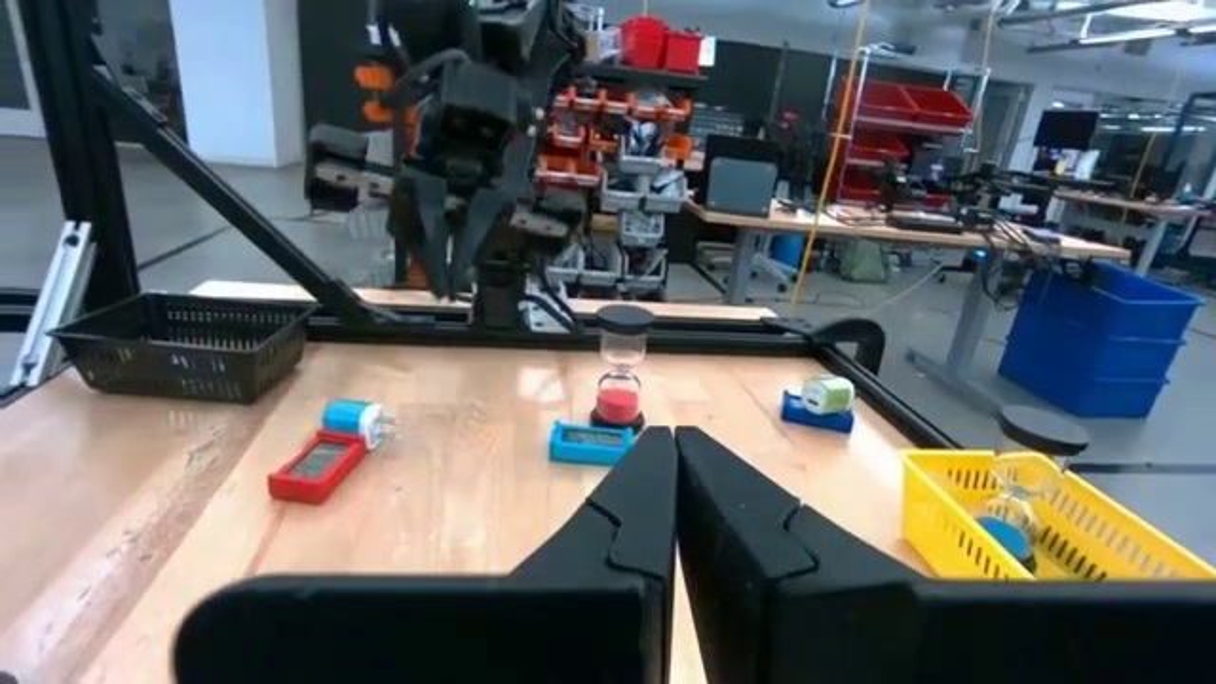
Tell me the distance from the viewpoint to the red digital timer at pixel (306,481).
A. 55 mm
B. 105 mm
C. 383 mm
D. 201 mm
C. 383 mm
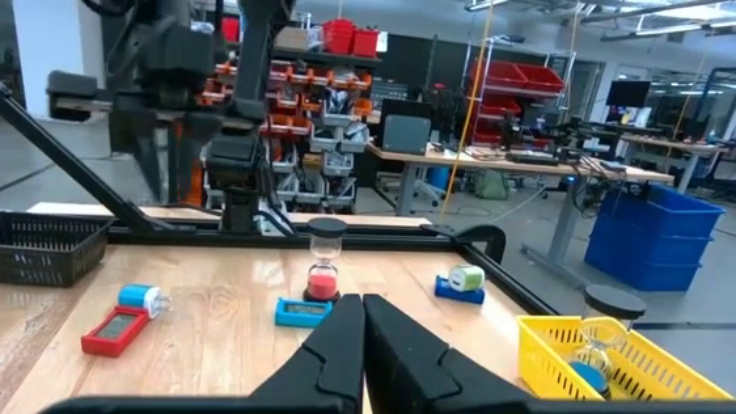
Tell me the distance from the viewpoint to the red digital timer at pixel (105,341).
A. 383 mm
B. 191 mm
A. 383 mm
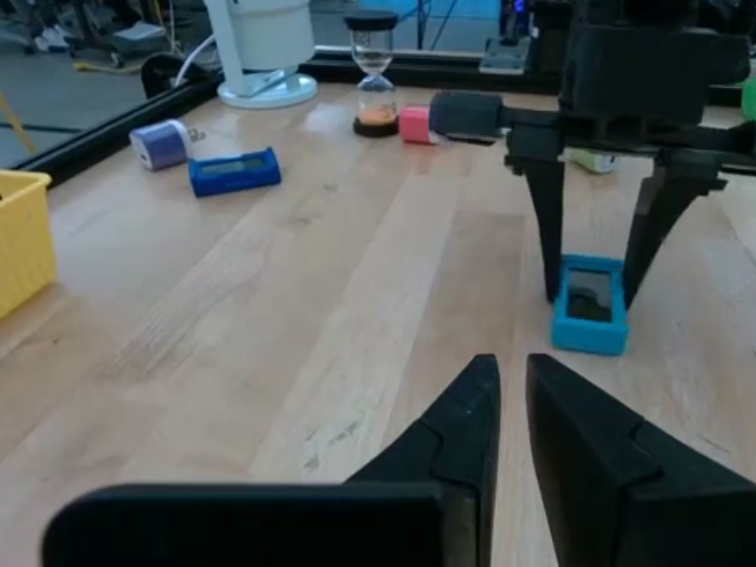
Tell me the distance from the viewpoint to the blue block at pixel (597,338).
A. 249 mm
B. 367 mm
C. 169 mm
A. 249 mm
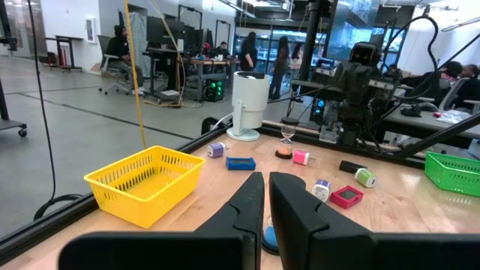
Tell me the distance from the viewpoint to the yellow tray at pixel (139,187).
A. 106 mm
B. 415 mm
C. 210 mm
B. 415 mm
